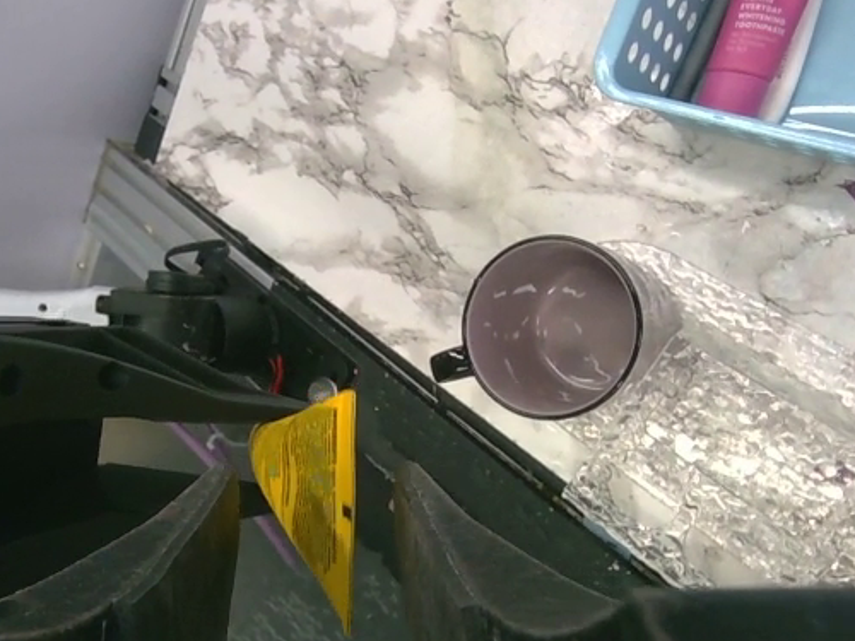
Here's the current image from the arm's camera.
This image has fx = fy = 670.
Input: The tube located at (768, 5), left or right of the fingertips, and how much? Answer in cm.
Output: Right 20.2 cm.
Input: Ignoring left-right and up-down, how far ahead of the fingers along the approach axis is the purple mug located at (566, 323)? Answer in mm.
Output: 202 mm.
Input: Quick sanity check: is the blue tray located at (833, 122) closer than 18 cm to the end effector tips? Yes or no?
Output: No.
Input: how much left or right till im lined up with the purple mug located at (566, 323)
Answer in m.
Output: Right 0.139 m.
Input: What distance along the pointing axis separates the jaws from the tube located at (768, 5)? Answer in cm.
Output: 24.6 cm.
